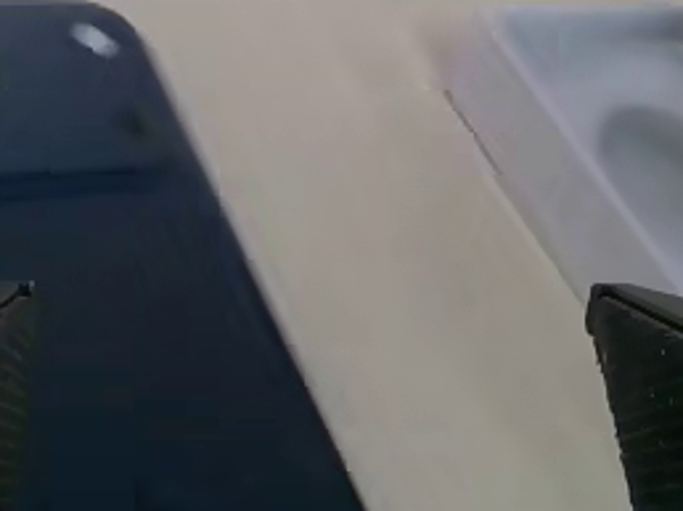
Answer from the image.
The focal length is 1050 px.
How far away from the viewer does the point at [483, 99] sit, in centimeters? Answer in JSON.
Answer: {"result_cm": 26.4}
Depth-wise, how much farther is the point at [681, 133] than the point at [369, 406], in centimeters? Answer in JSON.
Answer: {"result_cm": 11.1}
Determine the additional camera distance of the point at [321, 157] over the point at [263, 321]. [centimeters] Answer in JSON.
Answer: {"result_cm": 4.5}
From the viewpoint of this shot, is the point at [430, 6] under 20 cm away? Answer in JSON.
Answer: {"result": false}
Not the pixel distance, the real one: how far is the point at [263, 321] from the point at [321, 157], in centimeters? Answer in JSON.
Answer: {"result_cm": 5.6}
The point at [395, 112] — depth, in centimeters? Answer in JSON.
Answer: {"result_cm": 25.1}
